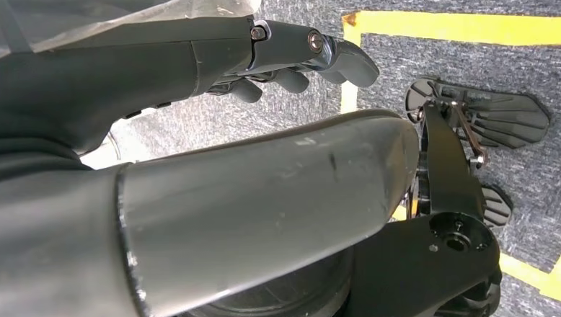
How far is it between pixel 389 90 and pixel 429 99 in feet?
0.289

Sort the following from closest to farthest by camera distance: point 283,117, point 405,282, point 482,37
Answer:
point 405,282, point 482,37, point 283,117

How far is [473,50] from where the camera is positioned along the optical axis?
496 millimetres

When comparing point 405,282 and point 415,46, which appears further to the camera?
point 415,46

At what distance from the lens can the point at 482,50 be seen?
0.486m

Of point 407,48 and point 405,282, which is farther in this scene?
point 407,48

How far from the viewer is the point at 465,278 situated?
0.195 meters

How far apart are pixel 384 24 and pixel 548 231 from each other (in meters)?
0.467

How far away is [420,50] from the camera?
559mm

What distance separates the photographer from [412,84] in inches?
22.83

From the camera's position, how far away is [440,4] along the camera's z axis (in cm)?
50.8

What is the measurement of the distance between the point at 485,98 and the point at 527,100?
0.186 ft

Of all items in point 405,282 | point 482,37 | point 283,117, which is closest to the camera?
point 405,282

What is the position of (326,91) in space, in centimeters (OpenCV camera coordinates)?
(11.1, -16.3, 75.3)

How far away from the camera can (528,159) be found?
491 mm

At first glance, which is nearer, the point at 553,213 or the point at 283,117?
the point at 553,213

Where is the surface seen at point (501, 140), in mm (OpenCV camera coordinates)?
(368, -31, 504)

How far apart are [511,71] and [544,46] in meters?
0.051

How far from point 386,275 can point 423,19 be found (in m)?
0.502

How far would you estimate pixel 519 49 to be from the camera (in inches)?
17.76

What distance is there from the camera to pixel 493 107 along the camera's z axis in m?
0.493

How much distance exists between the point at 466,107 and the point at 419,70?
11.0 centimetres

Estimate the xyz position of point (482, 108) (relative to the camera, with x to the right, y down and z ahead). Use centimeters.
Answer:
(33.7, -8.4, 50.6)
